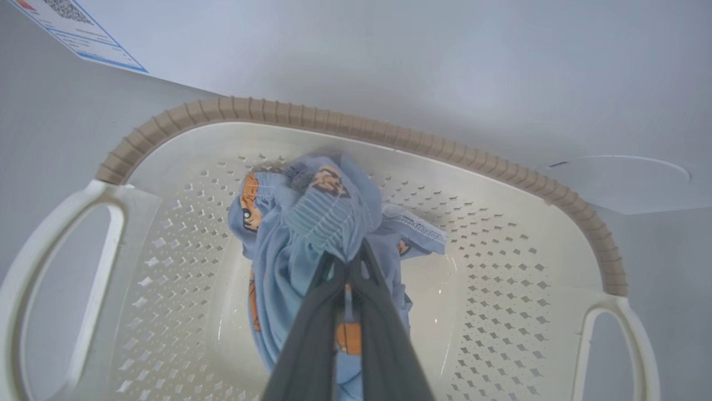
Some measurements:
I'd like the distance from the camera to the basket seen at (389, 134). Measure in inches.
Approximately 6 inches.

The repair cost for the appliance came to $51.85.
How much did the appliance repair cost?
$51.85

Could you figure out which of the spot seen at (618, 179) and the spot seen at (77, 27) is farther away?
Looks like the spot seen at (618, 179).

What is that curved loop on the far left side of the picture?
It is a white handle of the laundry basket.

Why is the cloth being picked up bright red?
It's light blue, not red.

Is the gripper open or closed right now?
The gripper is closed, with its tips together on the fabric.

